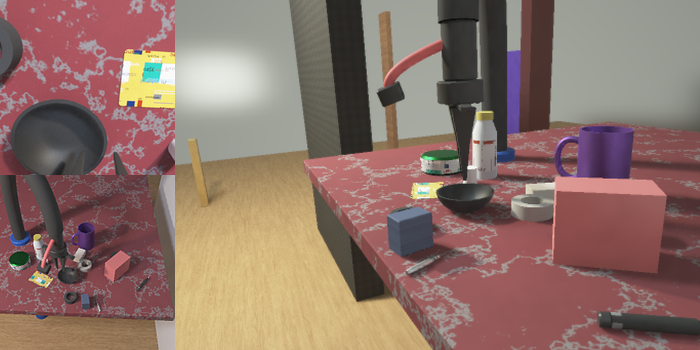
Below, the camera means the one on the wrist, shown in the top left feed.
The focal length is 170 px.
- Check which is nearer my gripper tips — the bowl or the card.
- Of the bowl and the card, the fingers are closer to the bowl.
